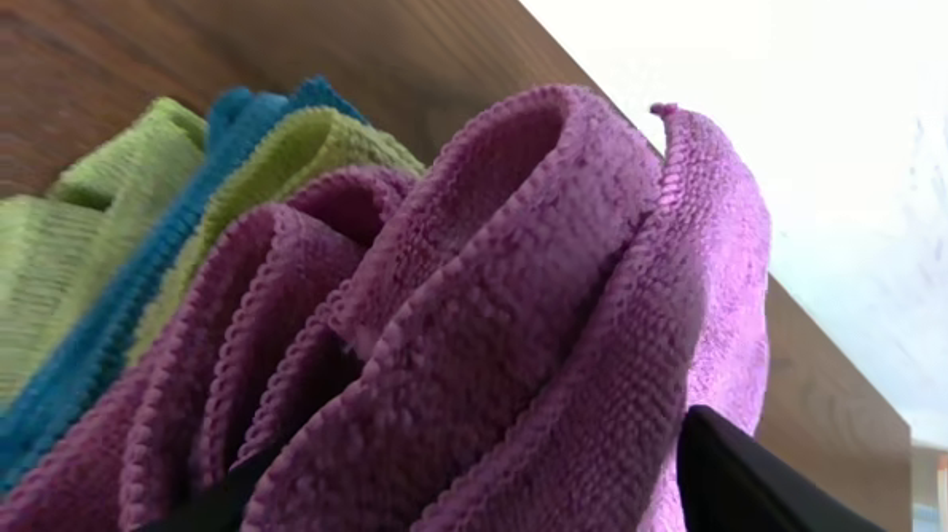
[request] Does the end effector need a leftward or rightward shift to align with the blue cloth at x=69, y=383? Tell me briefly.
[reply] The blue cloth? left.
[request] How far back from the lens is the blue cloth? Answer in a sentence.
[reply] I'd estimate 11.0 cm.
